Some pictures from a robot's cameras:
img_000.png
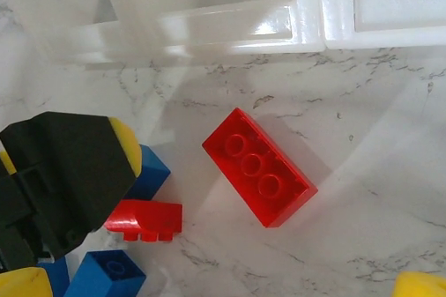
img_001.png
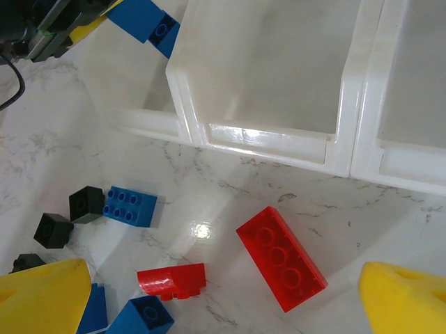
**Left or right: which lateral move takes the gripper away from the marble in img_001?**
right

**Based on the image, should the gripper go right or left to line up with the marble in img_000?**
right

